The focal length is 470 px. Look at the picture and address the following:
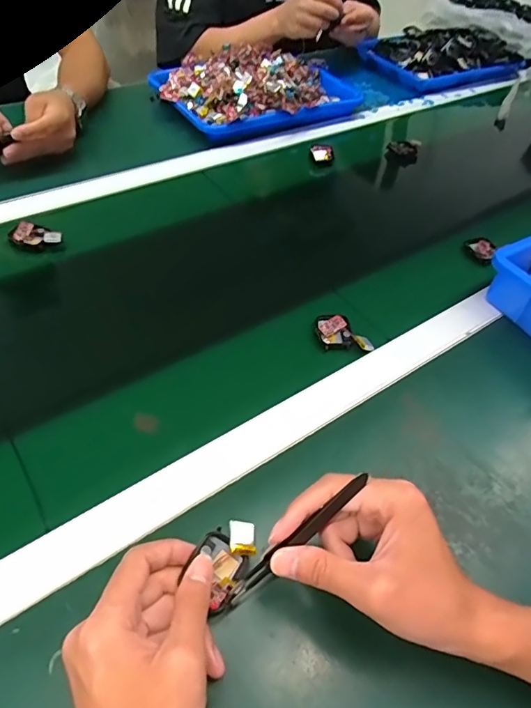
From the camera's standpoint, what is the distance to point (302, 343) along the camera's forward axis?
1.598ft

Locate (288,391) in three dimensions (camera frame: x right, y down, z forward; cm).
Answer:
(2.3, 3.7, 45.3)

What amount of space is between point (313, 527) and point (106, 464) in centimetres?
19.2

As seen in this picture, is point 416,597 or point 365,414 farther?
point 365,414

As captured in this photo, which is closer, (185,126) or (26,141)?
(26,141)

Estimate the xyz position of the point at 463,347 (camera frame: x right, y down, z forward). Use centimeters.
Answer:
(20.9, -0.7, 49.2)

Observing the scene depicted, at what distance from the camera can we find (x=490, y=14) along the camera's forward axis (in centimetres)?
108.0

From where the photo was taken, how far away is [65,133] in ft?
2.128

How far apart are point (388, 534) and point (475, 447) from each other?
0.190m

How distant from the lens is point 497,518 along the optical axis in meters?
0.384

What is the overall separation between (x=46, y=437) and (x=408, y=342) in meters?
0.400

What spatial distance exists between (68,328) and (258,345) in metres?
0.546

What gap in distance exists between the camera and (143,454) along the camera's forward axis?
39.9 cm

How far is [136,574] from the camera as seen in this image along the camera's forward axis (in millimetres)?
276

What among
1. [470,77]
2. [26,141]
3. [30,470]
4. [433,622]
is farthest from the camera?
[470,77]

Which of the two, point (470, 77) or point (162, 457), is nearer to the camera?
point (162, 457)

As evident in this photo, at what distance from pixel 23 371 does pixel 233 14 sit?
86.0 centimetres

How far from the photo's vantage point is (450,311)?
21.63 inches

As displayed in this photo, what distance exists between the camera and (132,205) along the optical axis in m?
0.729

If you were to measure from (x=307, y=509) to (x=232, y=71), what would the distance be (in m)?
0.777

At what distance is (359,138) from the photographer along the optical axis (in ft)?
2.627

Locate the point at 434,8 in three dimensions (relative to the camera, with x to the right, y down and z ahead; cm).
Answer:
(42.5, -87.1, 117.4)

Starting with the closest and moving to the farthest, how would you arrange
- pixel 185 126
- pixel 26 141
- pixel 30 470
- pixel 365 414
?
pixel 30 470, pixel 365 414, pixel 26 141, pixel 185 126
